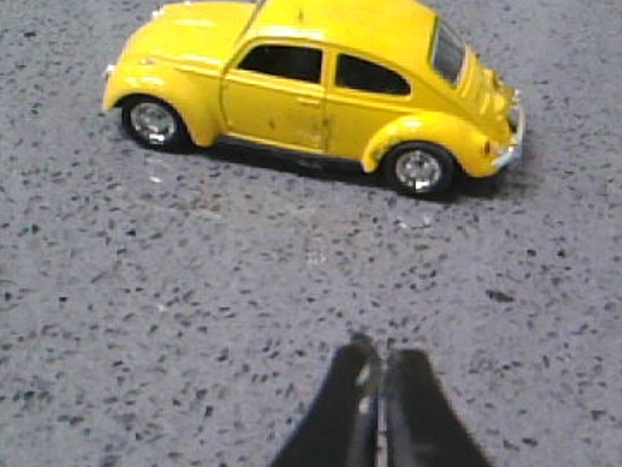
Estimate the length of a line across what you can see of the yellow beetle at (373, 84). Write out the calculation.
Actual size ≈ 10.4 cm
Opposite edges: (128, 41), (521, 111)
Size in pixels = sqrt((521 - 128)^2 + (111 - 41)^2) = 399 px
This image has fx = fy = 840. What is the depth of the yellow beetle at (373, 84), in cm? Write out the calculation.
Depth = focal length * actual size / size in pixels = 840 * 10.4 / 399 = 21.9 cm
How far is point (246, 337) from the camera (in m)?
0.17
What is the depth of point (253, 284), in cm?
18.4
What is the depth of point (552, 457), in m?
0.16
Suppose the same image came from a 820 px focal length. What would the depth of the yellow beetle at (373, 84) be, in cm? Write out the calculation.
Depth = focal length * actual size / size in pixels = 820 * 10.4 / 399 = 21.4 cm
